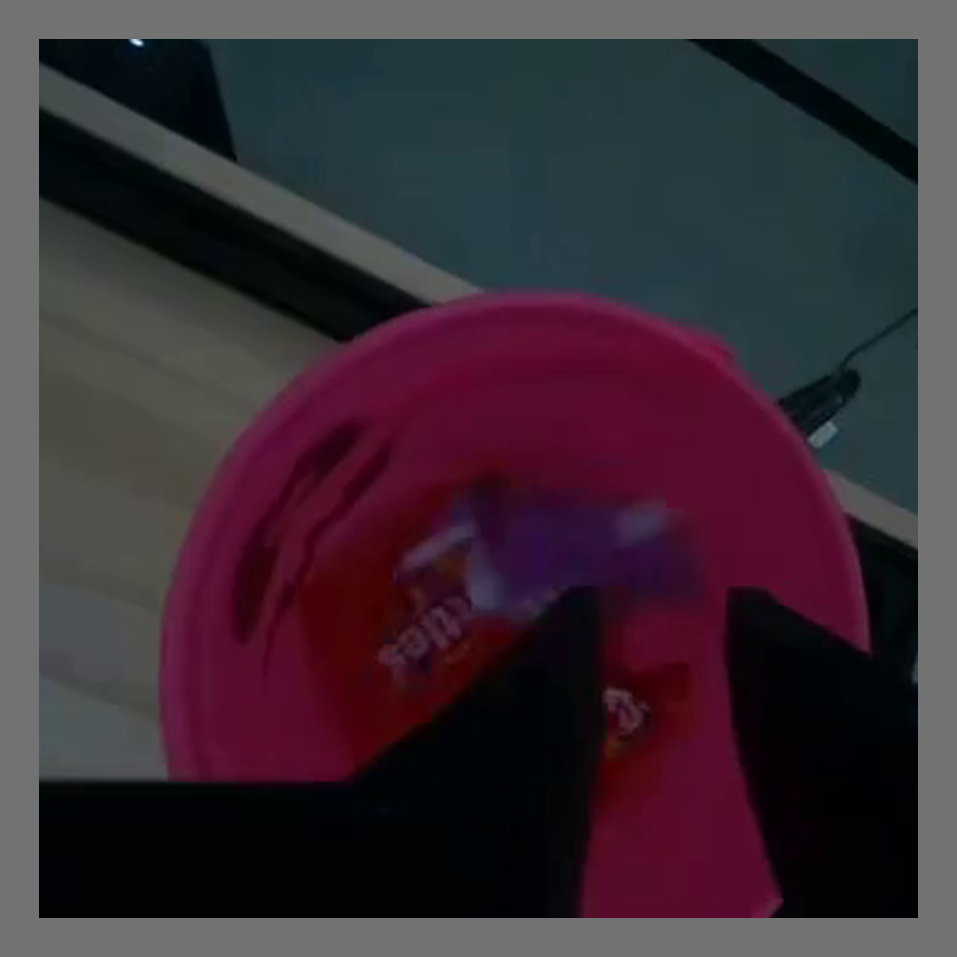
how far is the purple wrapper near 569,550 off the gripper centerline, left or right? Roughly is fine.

18 millimetres to the left

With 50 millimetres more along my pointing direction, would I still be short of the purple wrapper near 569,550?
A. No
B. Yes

B

